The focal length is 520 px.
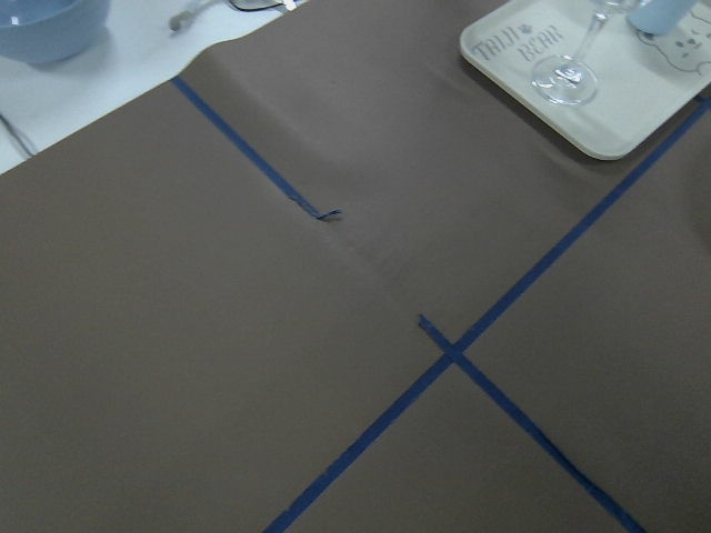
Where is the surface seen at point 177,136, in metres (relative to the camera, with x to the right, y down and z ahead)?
(-0.173, -0.129, 0.499)

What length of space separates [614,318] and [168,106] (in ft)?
1.510

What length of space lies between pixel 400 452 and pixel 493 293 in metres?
0.154

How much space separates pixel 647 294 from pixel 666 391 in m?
0.084

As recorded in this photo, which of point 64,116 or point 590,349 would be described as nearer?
point 590,349

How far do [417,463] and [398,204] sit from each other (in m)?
0.224

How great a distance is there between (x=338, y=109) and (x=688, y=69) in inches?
15.38

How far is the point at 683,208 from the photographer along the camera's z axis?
485mm

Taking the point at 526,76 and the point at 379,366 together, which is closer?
the point at 379,366

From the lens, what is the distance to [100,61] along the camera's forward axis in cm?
67.0

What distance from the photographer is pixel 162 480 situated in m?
0.366

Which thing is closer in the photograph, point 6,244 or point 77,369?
point 77,369

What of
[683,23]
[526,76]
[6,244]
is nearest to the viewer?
[6,244]

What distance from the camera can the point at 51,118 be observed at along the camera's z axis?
0.627 m

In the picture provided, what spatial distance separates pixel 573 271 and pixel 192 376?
1.085ft

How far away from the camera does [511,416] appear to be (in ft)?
1.296

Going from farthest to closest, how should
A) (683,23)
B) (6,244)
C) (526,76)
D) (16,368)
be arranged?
(683,23) → (526,76) → (6,244) → (16,368)

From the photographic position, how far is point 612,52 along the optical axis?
572 mm

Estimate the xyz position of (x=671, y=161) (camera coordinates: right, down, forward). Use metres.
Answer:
(0.312, -0.107, 0.509)

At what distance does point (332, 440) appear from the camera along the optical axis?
1.254ft

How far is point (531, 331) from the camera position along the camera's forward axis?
1.398 ft

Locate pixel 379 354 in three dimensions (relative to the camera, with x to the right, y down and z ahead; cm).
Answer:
(1.9, 6.8, 41.3)

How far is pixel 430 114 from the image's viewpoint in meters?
0.524
